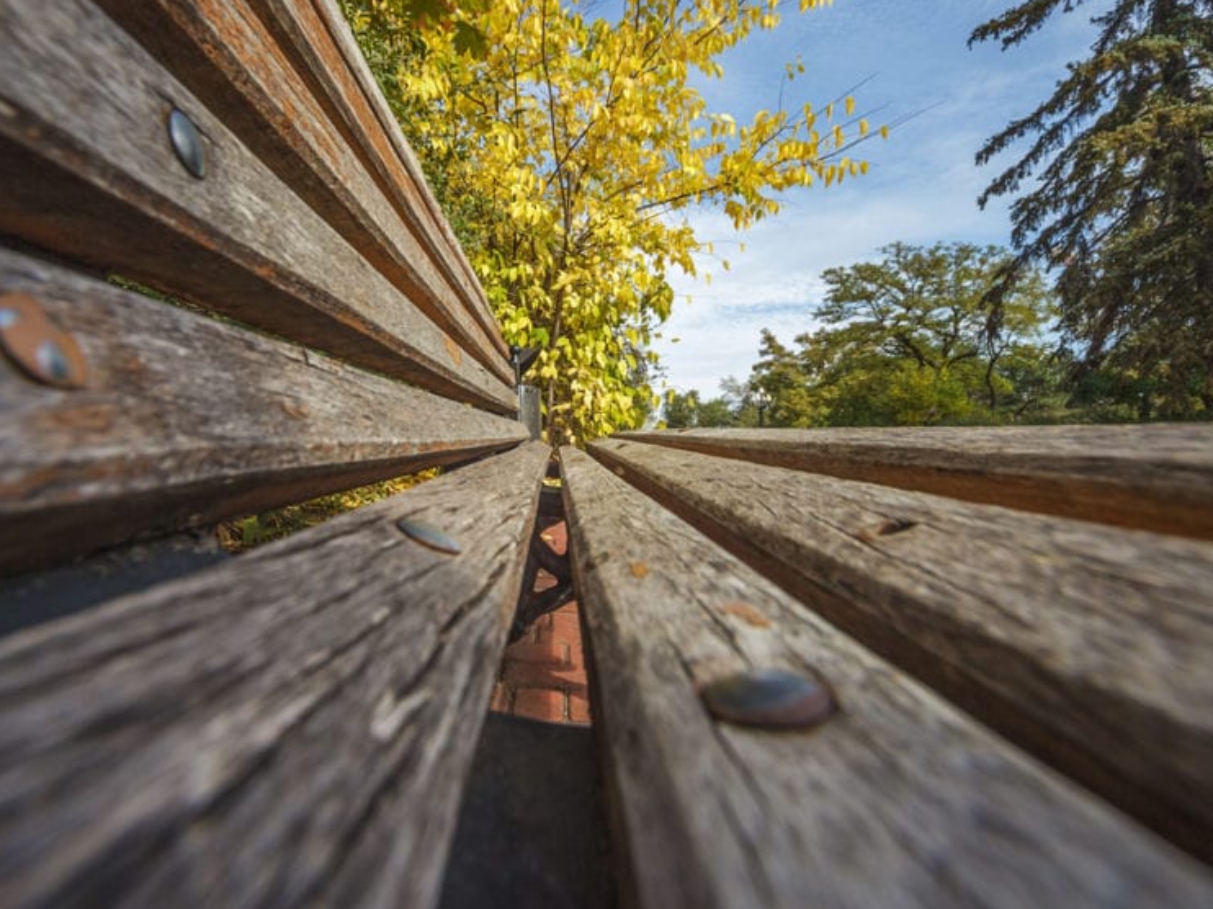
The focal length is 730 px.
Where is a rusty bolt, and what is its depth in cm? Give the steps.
Pixel: (769, 698)
Edges: (700, 695), (836, 703)
Size in pixels = √((836 - 700)² + (703 - 695)²) = 136 px
Real size ≈ 2.1 cm
Depth = focal length · real size / size in pixels = 730 · 2.1 / 136 = 11.3 cm
